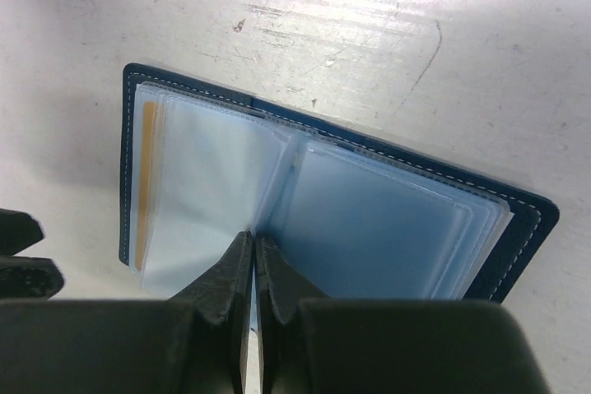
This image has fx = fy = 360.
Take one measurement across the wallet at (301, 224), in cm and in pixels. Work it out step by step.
Real span ≈ 16.6 cm
Edges: (121, 171), (511, 286)
Span in pixels = √((511 - 121)² + (286 - 171)²) = 407 px
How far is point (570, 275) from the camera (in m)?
0.109
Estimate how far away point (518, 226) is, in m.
0.110
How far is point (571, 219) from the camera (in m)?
0.104
